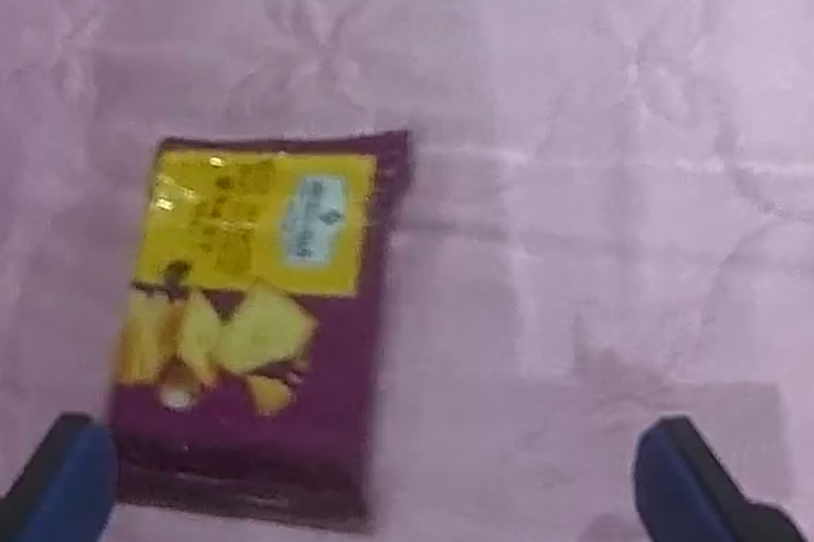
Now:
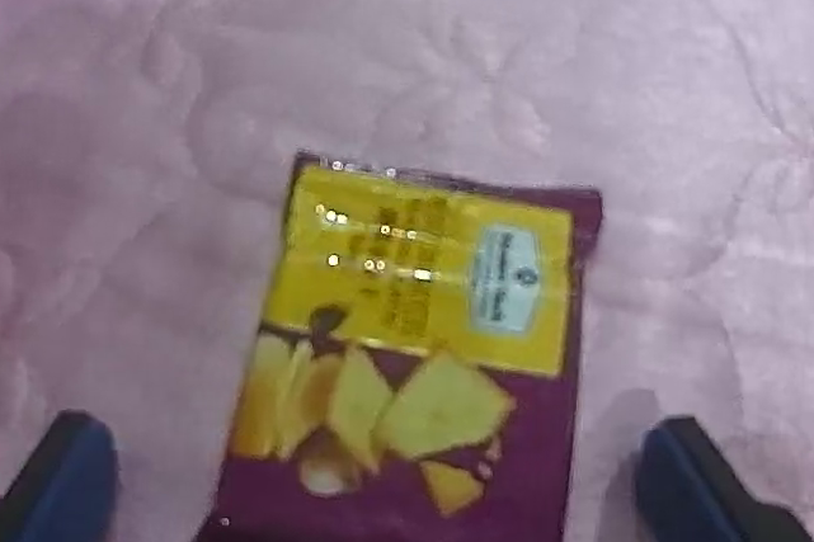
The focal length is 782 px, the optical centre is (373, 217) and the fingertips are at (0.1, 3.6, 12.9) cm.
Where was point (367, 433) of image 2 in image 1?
[205, 357]
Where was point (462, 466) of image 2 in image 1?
[276, 376]
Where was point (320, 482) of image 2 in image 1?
[174, 399]
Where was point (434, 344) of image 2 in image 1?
[254, 281]
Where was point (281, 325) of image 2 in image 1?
[142, 281]
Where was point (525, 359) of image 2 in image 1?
[325, 284]
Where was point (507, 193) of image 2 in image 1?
[325, 146]
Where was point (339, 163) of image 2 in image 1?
[191, 143]
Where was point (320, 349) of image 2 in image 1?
[172, 296]
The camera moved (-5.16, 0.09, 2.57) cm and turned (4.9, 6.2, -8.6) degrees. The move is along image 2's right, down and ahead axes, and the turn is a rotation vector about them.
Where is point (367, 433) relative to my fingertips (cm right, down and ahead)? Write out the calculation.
Same point in image 1: (205, 357)
Lens distortion: small
With the camera's turn undone = (205, 357) rotated by (-4.9, -6.2, 8.6) degrees = (85, 398)
Parallax in x = 85 - 367 = -282 px
Pixels from centre = 85 - 373 = -288 px
Depth = (focal length * move right - pixels from centre * move ahead) / parallax = (782 * (-5.16) - (-288) * 2.57) / (-282) = (-4035.12 - (-740.16)) / (-282) = -3294.96 / (-282) = 11.7 cm
Right of the camera = (x - centre x) * depth / focal length = (367 - 373) * 11.7 / 782 = -0.1 cm
Down from the camera = (y - centre y) * depth / focal length = (433 - 217) * 11.7 / 782 = 3.2 cm
From the fingertips = (right, down, depth) - fingertips = (-0.1, 3.2, 11.7) - (0.1, 3.6, 12.9) = (-0.2, -0.4, -1.2) cm
Between the fingers? yes
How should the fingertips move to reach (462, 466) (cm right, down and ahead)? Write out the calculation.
Same point in image 1: (276, 376)
Lens distortion: small
With the camera's turn undone = (276, 376) rotated by (-4.9, -6.2, 8.6) degrees = (157, 427)
Parallax in x = 157 - 462 = -305 px
Pixels from centre = 157 - 373 = -216 px
Depth = (focal length * move right - pixels from centre * move ahead) / parallax = (782 * (-5.16) - (-216) * 2.57) / (-305) = (-4035.12 - (-555.12)) / (-305) = -3480 / (-305) = 11.4 cm
Right of the camera ~ 1.4 cm
Down from the camera ~ 3.8 cm
From the fingertips = (right, down, depth) - fingertips = (1.4, 3.8, 11.4) - (0.1, 3.6, 12.9) = (1.3, 0.2, -1.5) cm
Between the fingers? yes
